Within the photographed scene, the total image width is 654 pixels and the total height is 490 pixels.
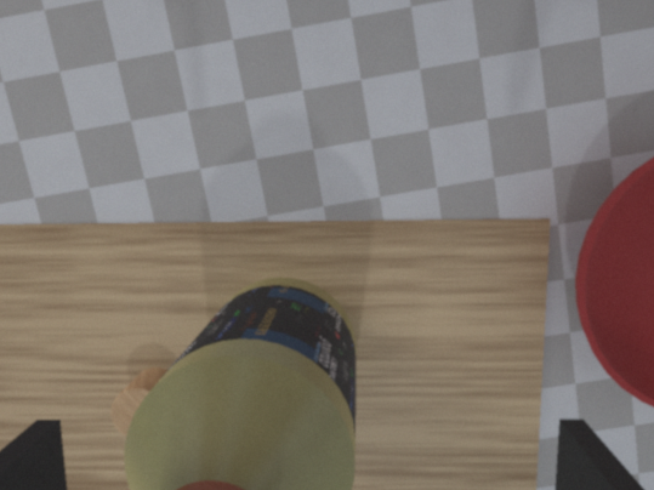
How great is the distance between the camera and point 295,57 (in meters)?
0.24

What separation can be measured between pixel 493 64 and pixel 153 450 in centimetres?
20.0

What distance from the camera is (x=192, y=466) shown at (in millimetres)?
138

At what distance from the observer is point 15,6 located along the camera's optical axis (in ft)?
0.79

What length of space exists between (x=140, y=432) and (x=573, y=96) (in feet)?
0.71

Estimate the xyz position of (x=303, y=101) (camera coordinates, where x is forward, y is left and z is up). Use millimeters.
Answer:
(241, 10, 64)

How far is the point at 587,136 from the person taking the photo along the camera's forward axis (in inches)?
9.29

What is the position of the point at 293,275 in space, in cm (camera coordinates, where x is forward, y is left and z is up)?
(25.3, 1.6, -1.4)

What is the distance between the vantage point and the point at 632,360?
0.23 m

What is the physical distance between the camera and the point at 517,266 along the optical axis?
246 mm

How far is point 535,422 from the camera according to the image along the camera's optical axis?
0.850 feet

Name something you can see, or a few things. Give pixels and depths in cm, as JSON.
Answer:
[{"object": "bottle", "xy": [251, 420], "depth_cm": 14.5}]

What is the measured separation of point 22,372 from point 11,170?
0.323ft

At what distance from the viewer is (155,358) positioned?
264 millimetres
